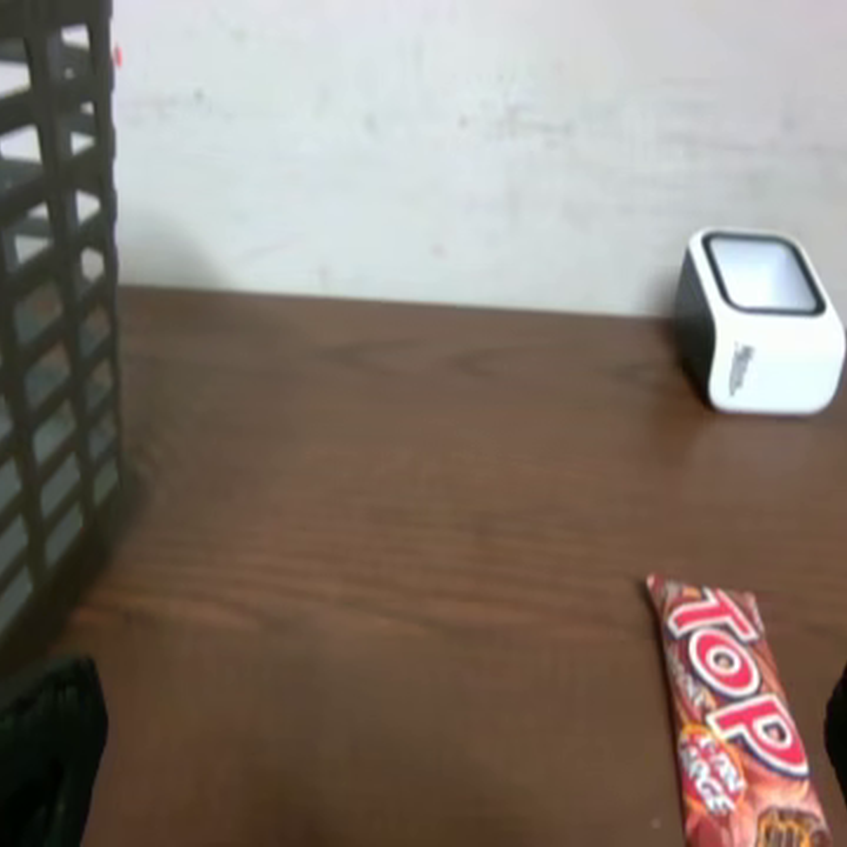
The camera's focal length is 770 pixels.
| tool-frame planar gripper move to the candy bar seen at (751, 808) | Right: 3.8 inches and down: 6.0 inches. |
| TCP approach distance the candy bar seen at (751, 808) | 3.9 inches. |
